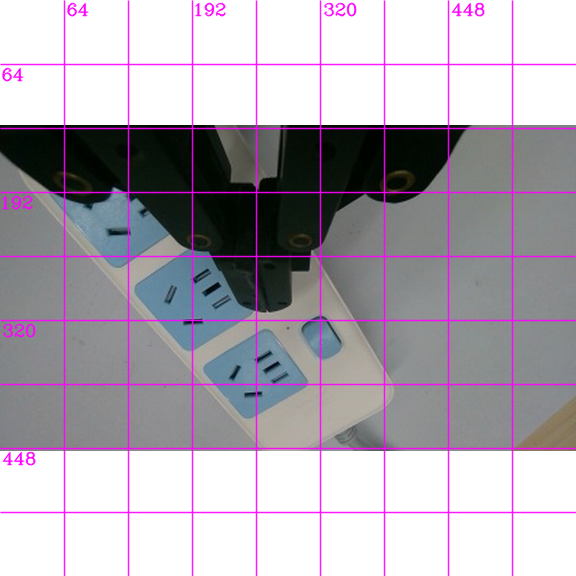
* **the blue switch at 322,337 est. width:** 11 mm
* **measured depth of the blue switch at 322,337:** 123 mm
